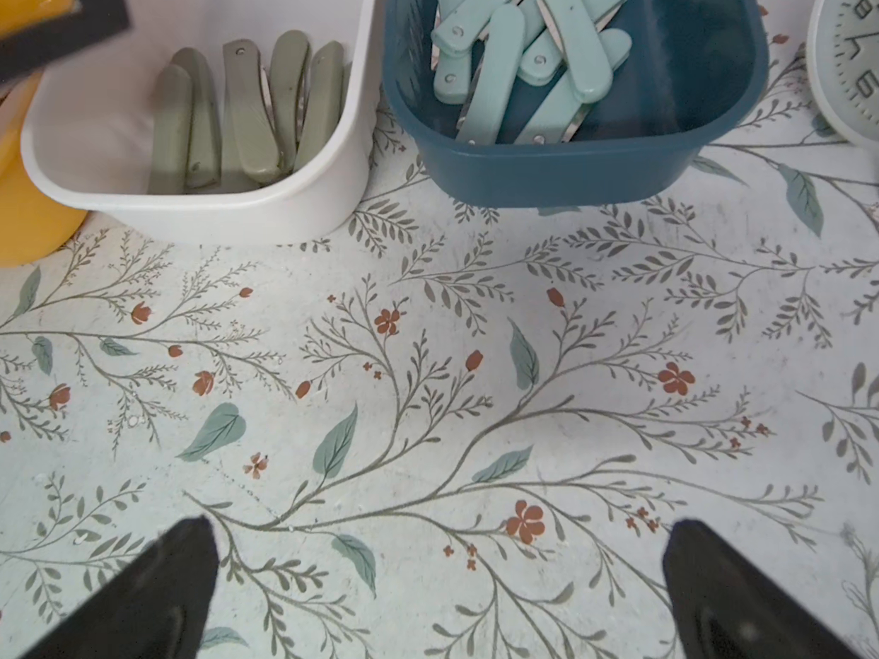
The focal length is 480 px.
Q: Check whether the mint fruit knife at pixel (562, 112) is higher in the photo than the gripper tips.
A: yes
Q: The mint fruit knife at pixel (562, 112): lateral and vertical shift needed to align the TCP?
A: 65 millimetres right, then 47 millimetres up
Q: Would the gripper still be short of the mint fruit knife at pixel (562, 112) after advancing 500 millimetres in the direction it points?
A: no
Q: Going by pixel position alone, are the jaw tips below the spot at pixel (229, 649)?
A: no
